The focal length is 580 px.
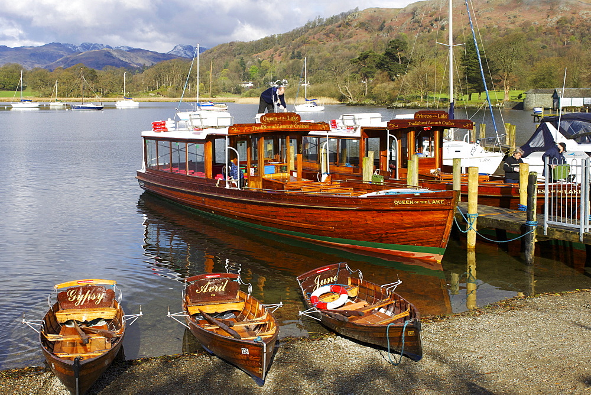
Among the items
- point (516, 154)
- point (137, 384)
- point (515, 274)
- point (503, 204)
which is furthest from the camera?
point (516, 154)

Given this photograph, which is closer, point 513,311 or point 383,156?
point 513,311

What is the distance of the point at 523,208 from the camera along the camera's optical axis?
55.2ft

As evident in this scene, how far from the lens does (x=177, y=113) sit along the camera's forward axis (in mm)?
27594

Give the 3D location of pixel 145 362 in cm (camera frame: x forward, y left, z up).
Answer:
(973, 253, -278)

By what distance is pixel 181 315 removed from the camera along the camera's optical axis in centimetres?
1118

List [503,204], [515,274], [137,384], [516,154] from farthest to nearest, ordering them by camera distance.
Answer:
[516,154]
[503,204]
[515,274]
[137,384]

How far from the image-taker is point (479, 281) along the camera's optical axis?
15.1 metres

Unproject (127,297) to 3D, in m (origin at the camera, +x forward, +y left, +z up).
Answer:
(14.16, 4.13, -2.45)

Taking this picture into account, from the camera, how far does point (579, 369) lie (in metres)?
9.05

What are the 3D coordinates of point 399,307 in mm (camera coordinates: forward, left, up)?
(10664, -1930, -2029)

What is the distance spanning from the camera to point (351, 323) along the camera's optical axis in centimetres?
1006

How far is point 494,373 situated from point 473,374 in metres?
0.33

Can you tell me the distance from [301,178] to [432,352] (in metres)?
10.7

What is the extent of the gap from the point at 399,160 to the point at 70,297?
1391 centimetres

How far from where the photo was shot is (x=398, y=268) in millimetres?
16328

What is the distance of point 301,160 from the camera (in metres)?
19.9

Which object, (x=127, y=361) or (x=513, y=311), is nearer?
(x=127, y=361)

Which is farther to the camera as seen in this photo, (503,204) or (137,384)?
(503,204)

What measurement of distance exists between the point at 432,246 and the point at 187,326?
8291 millimetres

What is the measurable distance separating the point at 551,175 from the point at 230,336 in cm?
1164

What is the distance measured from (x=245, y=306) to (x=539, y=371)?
515 cm

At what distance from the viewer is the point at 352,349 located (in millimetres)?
10094
